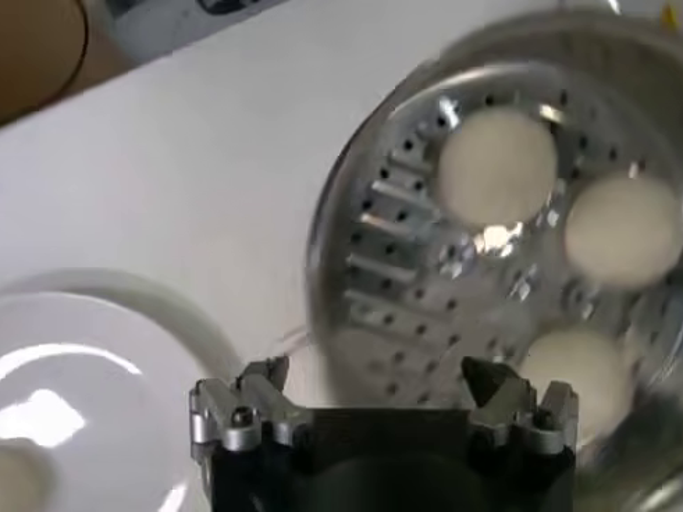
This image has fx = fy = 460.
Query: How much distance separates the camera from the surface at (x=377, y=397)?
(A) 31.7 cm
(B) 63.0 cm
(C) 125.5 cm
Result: A
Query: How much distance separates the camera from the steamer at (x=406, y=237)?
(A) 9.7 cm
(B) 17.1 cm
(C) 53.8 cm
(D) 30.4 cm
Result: D
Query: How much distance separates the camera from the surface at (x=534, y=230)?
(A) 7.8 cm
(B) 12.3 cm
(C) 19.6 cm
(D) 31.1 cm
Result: D
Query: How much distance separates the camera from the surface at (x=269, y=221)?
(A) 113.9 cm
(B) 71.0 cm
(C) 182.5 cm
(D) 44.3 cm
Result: D
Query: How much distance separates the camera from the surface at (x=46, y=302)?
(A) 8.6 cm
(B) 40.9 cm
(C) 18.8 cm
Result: B
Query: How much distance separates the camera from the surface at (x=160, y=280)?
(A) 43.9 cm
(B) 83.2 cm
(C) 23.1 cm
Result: A
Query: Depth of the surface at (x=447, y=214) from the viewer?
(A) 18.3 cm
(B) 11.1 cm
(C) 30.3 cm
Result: C
